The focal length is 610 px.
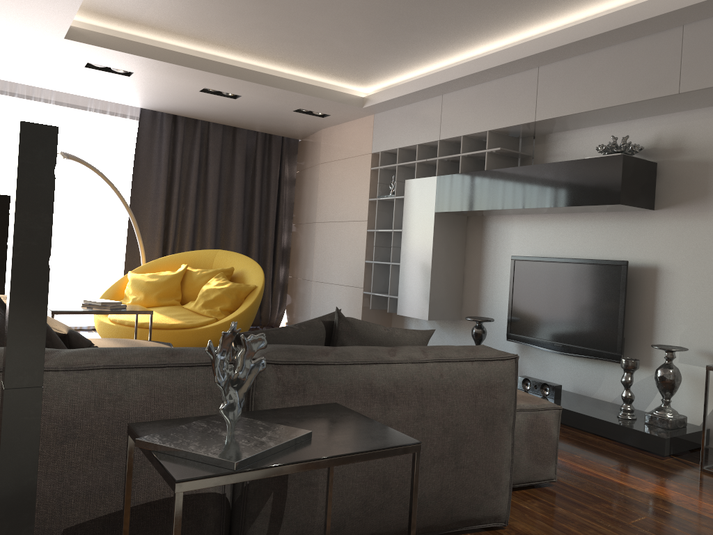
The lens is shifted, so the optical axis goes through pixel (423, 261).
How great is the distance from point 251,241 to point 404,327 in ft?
8.69

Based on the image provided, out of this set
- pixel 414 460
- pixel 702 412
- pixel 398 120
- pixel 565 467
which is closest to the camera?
pixel 414 460

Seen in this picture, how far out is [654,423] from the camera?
146 inches

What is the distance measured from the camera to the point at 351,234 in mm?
6570

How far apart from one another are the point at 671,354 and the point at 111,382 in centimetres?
312

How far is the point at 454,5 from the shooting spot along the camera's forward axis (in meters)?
3.98

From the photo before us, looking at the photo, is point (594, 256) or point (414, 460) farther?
point (594, 256)

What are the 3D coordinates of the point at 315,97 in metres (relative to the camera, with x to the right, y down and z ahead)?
(-1.02, -1.55, 5.79)

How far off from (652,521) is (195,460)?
201 centimetres

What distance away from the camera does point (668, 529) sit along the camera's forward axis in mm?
2481

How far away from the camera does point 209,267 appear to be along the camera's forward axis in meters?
6.06

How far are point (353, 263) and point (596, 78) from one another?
10.9ft

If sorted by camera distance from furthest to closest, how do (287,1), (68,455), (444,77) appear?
1. (444,77)
2. (287,1)
3. (68,455)

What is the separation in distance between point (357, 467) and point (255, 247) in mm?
6166

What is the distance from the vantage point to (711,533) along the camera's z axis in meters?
2.46

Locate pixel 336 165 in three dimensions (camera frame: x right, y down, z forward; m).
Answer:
(-0.98, -1.08, 6.92)

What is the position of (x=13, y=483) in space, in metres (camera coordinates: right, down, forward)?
(-0.90, 0.48, 1.34)

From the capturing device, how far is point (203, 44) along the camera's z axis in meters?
5.05

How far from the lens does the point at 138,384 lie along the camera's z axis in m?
1.78

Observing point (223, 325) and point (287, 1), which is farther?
point (223, 325)

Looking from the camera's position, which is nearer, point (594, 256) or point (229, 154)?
point (594, 256)

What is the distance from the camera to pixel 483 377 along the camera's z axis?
7.58 ft

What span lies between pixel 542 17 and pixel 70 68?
407 centimetres
